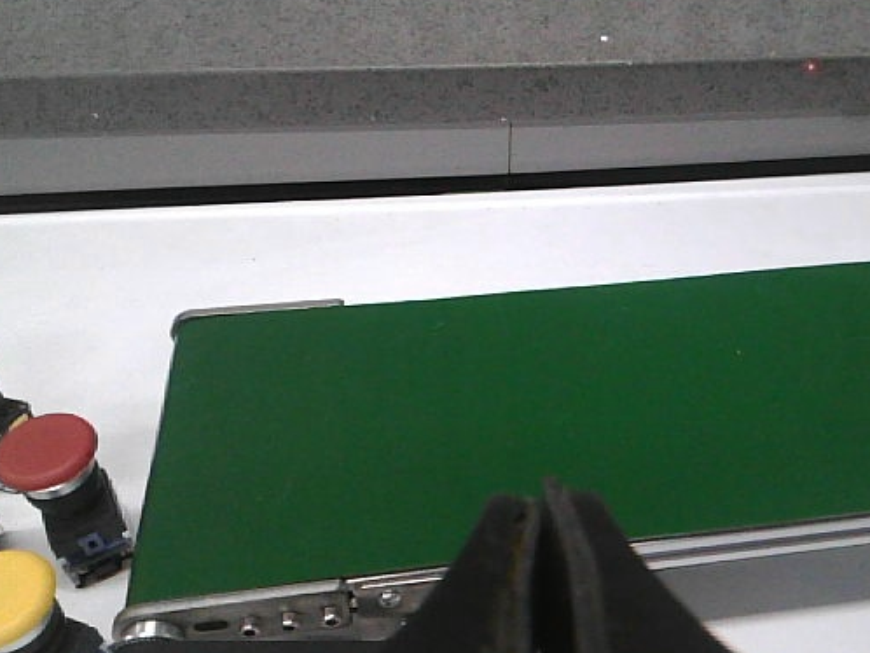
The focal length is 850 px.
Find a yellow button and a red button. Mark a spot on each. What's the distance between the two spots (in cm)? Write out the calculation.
Yellow button: pixel (16, 580), depth ≈ 30.3 cm
Red button: pixel (39, 454), depth ≈ 34.4 cm
Gap across the image ≈ 4.2 cm
Depth gap = 34.4 - 30.3 = 4.1 cm
Distance = √(gap across the image² + depth gap²) = √(4.2² + 4.1²) = 5.9 cm
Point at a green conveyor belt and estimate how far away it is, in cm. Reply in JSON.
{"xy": [338, 440], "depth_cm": 36.1}
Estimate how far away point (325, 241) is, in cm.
55.9
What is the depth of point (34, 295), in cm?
51.4
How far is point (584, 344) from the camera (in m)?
0.405
